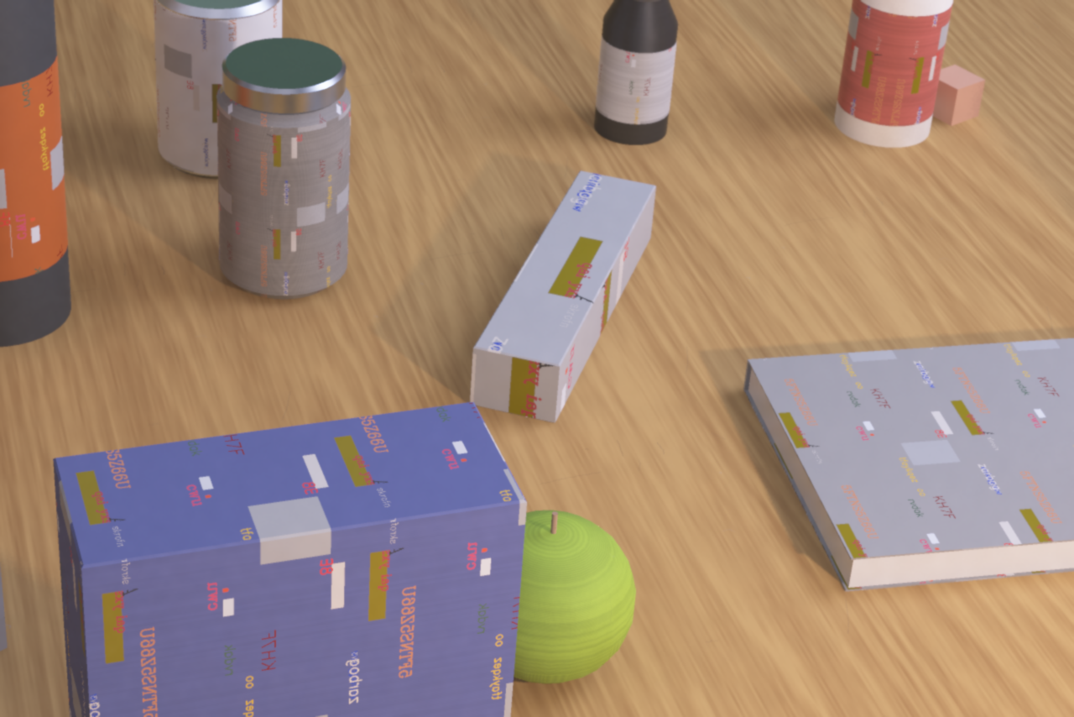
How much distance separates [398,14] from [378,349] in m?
0.421

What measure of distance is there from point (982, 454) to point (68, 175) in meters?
0.565

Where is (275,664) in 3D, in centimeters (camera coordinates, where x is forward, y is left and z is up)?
(77.2, 8.9, -10.4)

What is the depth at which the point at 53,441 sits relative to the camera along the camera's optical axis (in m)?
1.118

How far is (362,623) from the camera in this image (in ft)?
2.540

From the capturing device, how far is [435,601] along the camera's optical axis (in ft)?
2.557

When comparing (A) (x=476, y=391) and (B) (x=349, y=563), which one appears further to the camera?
(A) (x=476, y=391)

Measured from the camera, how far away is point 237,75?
3.869 ft

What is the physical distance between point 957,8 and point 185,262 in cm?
64.4

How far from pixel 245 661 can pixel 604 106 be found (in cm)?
71.1

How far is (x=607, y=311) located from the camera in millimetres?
1234

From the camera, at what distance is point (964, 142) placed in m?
1.451

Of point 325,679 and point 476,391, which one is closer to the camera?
point 325,679

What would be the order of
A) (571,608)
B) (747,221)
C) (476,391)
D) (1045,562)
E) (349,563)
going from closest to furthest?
(349,563) < (571,608) < (1045,562) < (476,391) < (747,221)

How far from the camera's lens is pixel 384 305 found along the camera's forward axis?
1243 mm

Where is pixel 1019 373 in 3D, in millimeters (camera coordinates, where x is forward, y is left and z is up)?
(1190, -253, -8)

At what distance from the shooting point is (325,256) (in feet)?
4.040
